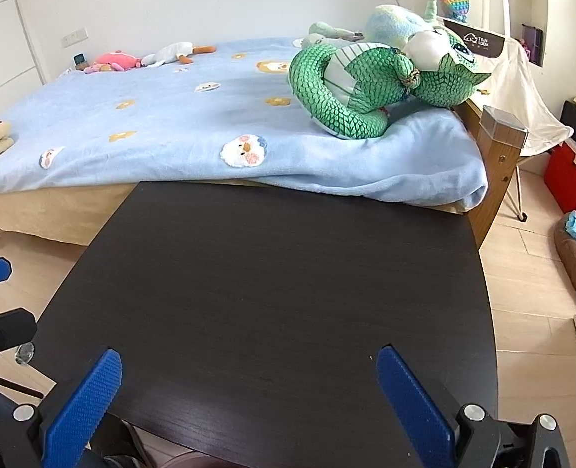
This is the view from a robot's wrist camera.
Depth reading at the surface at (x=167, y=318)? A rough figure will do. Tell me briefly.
33 cm from the camera.
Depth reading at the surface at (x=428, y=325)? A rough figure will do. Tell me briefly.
31 cm from the camera.
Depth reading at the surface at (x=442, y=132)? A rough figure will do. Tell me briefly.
46 cm from the camera.
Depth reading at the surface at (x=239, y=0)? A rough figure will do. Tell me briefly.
119 cm from the camera.
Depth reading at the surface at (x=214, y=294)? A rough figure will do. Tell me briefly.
35 cm from the camera.
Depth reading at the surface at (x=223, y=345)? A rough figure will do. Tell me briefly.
30 cm from the camera.
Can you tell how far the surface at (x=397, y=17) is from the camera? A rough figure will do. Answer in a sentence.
The depth is 54 cm.
